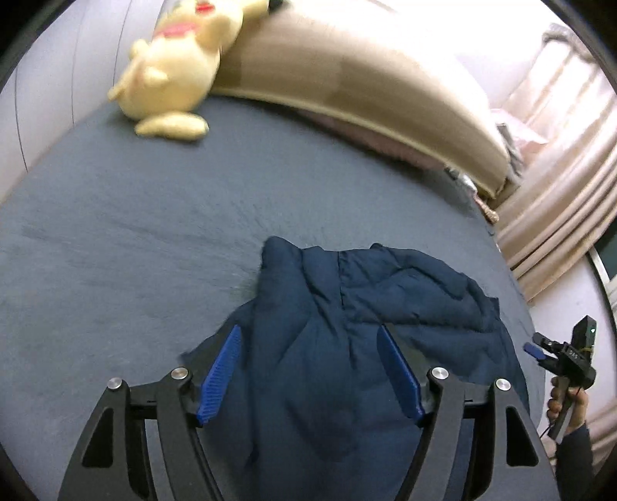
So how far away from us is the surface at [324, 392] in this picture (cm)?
15.1 cm

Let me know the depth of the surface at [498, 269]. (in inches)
25.2 in

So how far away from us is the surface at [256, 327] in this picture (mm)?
170 mm

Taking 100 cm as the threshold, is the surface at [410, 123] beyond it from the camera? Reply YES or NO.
NO

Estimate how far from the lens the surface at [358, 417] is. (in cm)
14.8 cm

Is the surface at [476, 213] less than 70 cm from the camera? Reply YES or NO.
NO

